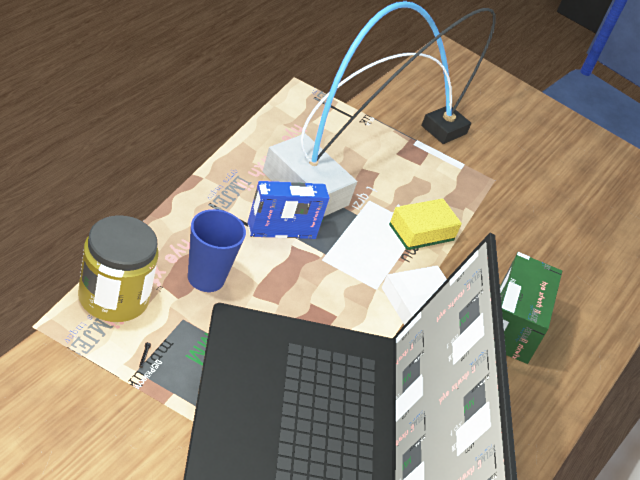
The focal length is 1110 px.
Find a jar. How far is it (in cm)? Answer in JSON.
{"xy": [118, 268], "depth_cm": 128.5}
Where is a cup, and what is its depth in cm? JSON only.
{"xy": [211, 259], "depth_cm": 137.2}
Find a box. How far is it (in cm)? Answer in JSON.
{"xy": [527, 304], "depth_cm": 144.4}
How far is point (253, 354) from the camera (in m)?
1.354
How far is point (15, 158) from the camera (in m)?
2.818
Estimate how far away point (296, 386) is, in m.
1.333
